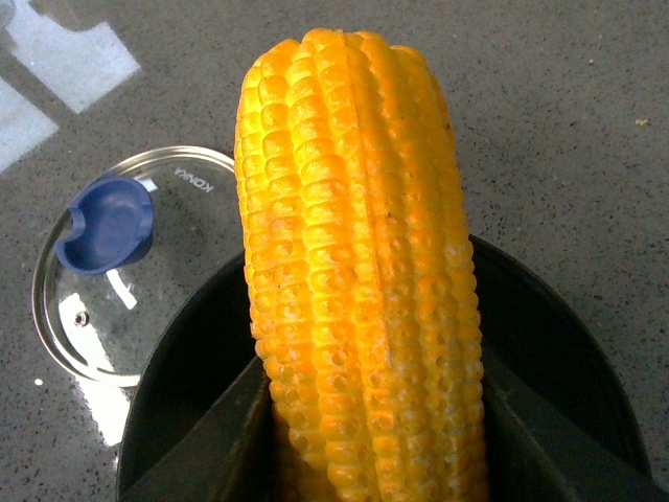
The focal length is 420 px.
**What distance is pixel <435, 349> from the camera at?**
Estimated at 2.8 inches.

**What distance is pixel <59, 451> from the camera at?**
Estimated at 9.2 inches.

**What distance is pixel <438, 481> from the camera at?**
Estimated at 2.7 inches.

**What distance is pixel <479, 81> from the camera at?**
Estimated at 11.3 inches.

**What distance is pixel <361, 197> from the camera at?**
Estimated at 2.9 inches.

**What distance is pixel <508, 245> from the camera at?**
Estimated at 9.3 inches.

